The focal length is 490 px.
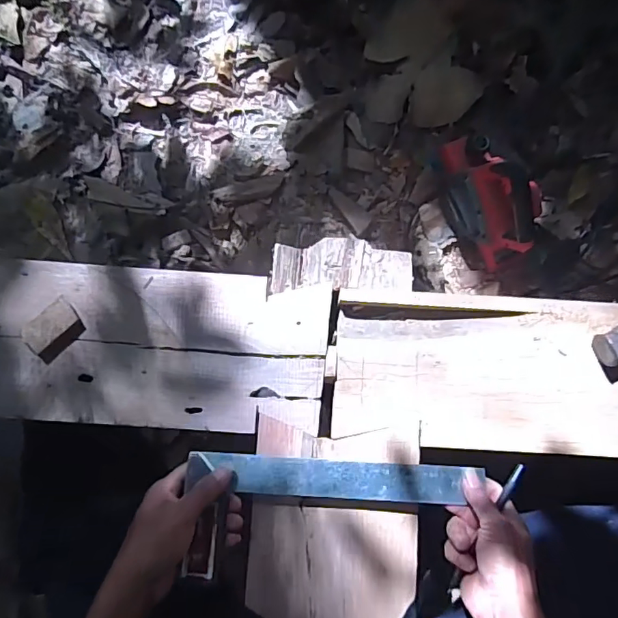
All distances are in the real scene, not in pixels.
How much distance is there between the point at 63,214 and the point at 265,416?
0.66 metres

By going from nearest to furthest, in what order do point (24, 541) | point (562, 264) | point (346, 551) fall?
point (346, 551) → point (24, 541) → point (562, 264)

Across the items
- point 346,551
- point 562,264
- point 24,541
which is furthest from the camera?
point 562,264

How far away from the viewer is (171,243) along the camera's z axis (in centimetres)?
94.5

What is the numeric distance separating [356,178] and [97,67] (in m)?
0.57

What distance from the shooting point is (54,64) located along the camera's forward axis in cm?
98.6

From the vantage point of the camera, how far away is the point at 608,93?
1002 millimetres

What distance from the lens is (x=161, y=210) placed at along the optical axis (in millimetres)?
928

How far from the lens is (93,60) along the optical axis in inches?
39.17

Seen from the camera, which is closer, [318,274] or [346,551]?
[346,551]

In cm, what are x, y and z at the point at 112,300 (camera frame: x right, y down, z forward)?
(-21.6, -0.9, 54.3)

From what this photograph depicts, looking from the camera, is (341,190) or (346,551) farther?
(341,190)

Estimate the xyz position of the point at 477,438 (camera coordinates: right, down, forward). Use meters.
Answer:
(0.184, 0.141, 0.535)

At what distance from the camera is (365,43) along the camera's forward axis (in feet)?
3.30

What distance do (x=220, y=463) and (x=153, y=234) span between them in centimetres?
56.1

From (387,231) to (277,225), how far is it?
0.22 metres

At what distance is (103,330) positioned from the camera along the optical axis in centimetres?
53.8

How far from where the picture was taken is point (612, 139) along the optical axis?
1003mm

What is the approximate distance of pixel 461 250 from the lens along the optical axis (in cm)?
96.2

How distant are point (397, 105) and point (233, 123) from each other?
0.33m

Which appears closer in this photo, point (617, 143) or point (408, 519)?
point (408, 519)

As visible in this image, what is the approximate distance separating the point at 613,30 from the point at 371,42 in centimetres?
50.3

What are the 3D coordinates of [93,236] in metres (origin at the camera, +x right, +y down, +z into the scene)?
(-0.414, -0.139, 0.952)
